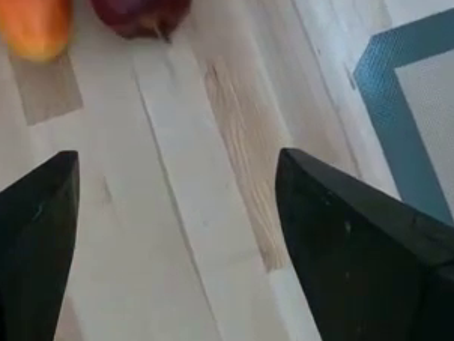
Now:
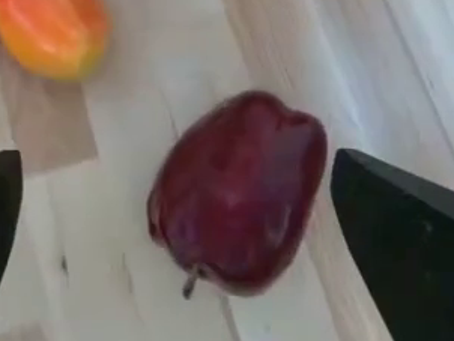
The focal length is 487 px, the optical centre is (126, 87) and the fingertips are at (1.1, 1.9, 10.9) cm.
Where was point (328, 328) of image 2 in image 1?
[243, 215]
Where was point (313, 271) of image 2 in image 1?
[232, 173]
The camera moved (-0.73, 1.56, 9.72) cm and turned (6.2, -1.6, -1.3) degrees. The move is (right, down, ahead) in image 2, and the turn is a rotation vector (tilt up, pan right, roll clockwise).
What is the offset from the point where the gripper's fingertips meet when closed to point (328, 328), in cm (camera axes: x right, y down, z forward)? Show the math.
In image 1: (243, 215)
Lens distortion: small
With the camera's turn undone = (243, 215) rotated by (-6.2, 1.6, 1.3) degrees = (258, 277)
Disparity in x = 258 - 328 = -70 px
Pixels from centre = 258 - 126 = 132 px
Depth = (focal length × move right - pixels from centre × move ahead) / disparity = (487 × (-0.73) - 132 × 9.72) / (-70) = (-355.51 - 1283.04) / (-70) = -1638.55 / (-70) = 23.4 cm
Right of the camera ≈ 9.8 cm
Down from the camera ≈ 11.7 cm
Offset = (right, down, depth) - fingertips = (9.8, 11.7, 23.4) - (1.1, 1.9, 10.9) = (8.7, 9.8, 12.5) cm
Between the fingers? no
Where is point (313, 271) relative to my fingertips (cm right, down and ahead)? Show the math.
In image 1: (232, 173)
Lens distortion: small
With the camera's turn undone = (232, 173) rotated by (-6.2, 1.6, 1.3) degrees = (247, 232)
Disparity in x = 247 - 313 = -66 px
Pixels from centre = 247 - 126 = 121 px
Depth = (focal length × move right - pixels from centre × move ahead) / disparity = (487 × (-0.73) - 121 × 9.72) / (-66) = (-355.51 - 1176.12) / (-66) = -1531.63 / (-66) = 23.2 cm
Right of the camera = (x - centre x) × depth / focal length = (313 - 126) × 23.2 / 487 = 8.9 cm
Down from the camera = (y - centre y) × depth / focal length = (271 - 87) × 23.2 / 487 = 8.8 cm
Offset = (right, down, depth) - fingertips = (8.9, 8.8, 23.2) - (1.1, 1.9, 10.9) = (7.8, 6.9, 12.3) cm
Between the fingers? no
